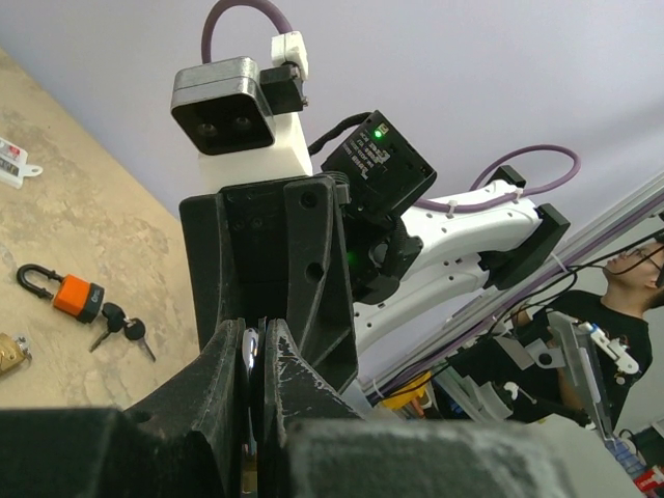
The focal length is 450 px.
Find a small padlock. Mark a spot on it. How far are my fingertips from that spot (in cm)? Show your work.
Where the fingertips would meet: at (256, 328), depth ≈ 14.8 cm
Small padlock: at (77, 300), depth ≈ 44.9 cm
Ahead = object depth - fingertip depth = 44.9 - 14.8 = 30.1 cm
Right of the fingertips ≈ -19.8 cm
Down from the fingertips ≈ 2.3 cm
Distance = sqrt(ahead^2 + right^2 + down^2) = sqrt(30.1^2 + (-19.8)^2 + 2.3^2) = 36.1 cm
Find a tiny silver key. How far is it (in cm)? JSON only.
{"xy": [135, 329], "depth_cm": 49.4}
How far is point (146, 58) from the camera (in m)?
0.721
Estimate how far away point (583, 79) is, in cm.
64.5
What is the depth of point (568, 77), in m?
0.647
